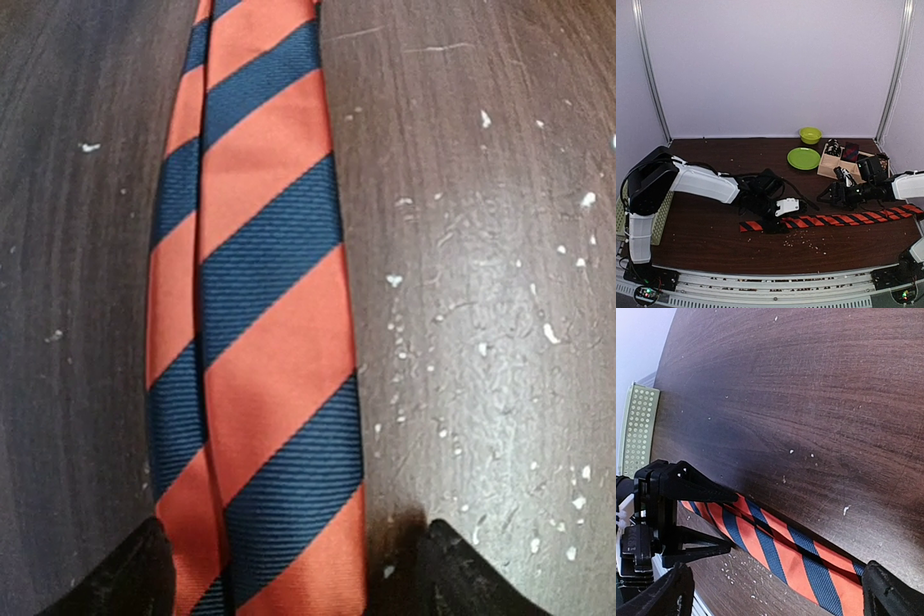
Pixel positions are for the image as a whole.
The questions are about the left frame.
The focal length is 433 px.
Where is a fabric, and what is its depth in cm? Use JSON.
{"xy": [299, 584], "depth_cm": 8.3}
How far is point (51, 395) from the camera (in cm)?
10.8
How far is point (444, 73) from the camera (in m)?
0.120
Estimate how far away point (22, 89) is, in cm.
13.2
